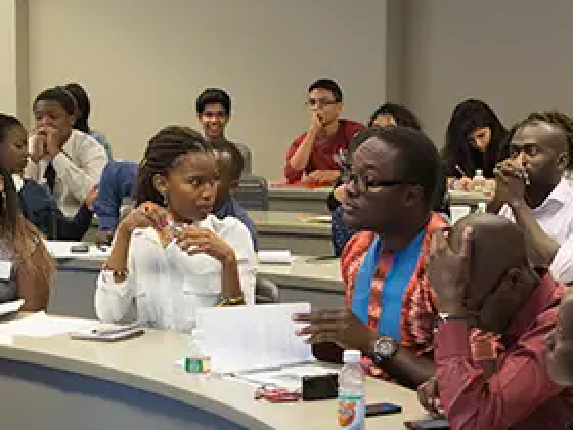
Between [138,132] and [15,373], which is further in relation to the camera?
[138,132]

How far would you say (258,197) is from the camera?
8.65m

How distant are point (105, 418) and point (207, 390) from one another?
499mm

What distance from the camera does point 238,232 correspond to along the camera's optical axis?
184 inches

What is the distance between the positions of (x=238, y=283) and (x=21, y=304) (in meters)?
0.73

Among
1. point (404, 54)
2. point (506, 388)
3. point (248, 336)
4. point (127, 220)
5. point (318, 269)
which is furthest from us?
point (404, 54)

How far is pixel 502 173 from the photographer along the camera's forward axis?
531 cm

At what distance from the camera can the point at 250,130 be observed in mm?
11536

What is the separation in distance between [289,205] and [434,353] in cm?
613

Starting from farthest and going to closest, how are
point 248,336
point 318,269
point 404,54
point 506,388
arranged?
point 404,54 → point 318,269 → point 248,336 → point 506,388

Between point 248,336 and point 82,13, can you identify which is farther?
point 82,13

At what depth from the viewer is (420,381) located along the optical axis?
3.72 metres

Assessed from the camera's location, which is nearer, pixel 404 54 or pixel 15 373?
pixel 15 373

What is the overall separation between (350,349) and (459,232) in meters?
0.65

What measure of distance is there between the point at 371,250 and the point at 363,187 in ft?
0.73

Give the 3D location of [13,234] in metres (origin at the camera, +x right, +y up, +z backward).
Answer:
(-0.83, -0.06, -5.03)

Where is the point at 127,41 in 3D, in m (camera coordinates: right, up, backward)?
(-1.12, 1.21, -11.67)

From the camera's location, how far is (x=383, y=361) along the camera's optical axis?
3791 mm

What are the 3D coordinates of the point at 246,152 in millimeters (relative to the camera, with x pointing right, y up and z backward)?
(-246, 382, -10189)

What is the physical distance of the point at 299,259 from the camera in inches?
266

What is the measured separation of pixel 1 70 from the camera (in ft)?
37.8

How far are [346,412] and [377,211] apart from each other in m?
0.72

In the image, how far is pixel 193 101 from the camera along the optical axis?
11.6 m
